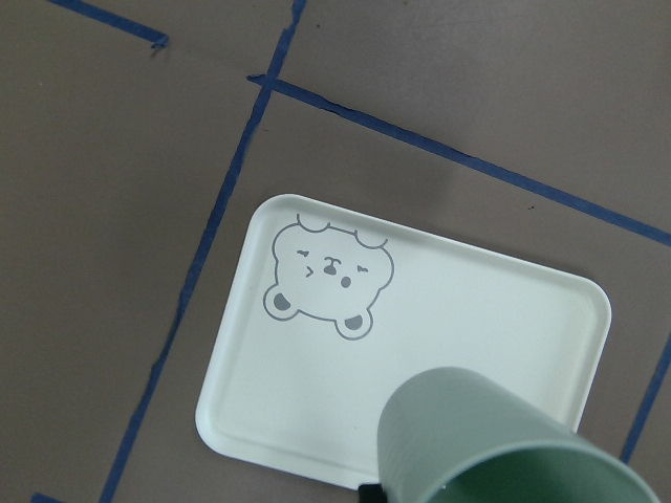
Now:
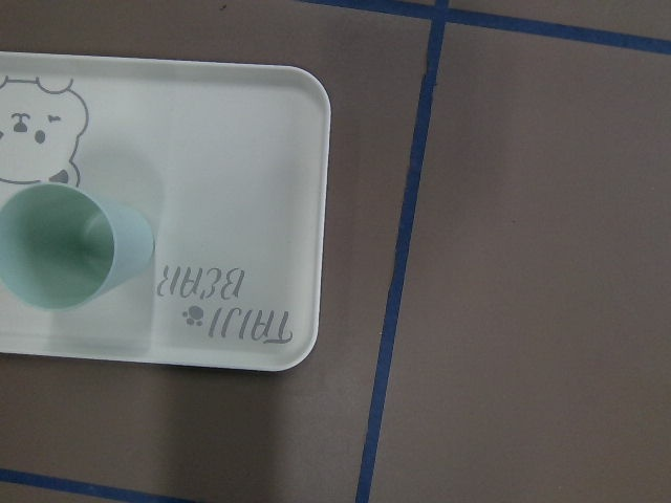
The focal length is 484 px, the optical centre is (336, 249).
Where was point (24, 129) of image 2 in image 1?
[333, 272]
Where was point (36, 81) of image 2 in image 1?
[354, 233]
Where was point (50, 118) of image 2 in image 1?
[359, 268]
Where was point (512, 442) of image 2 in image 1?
out of view
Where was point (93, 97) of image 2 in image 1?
[401, 259]
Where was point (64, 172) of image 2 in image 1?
[360, 317]
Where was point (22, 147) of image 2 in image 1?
[327, 287]
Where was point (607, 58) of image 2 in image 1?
out of view
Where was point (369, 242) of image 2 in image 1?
[606, 432]
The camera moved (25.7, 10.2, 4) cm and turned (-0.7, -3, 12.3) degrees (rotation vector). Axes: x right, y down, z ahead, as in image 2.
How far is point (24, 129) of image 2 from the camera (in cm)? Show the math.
Match in image 1: (333, 272)
Lens distortion: small
Corrected for the turn = (333, 272) rotated by (0.7, 3, -12.3) degrees = (363, 264)
Parallax in x = 363 - 24 = 339 px
Pixels from centre = 363 - 336 = 27 px
Depth = (focal length * move right - pixels from centre * move ahead) / parallax = (484 * 25.7 - 27 * 4) / 339 = (12438.8 - 108) / 339 = 12330.8 / 339 = 36.4 cm
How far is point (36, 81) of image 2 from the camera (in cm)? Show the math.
Match in image 1: (354, 233)
Lens distortion: small
Corrected for the turn = (354, 233) rotated by (0.7, 3, -12.3) degrees = (375, 221)
Parallax in x = 375 - 36 = 339 px
Pixels from centre = 375 - 336 = 39 px
Depth = (focal length * move right - pixels from centre * move ahead) / parallax = (484 * 25.7 - 39 * 4) / 339 = (12438.8 - 156) / 339 = 12282.8 / 339 = 36.2 cm
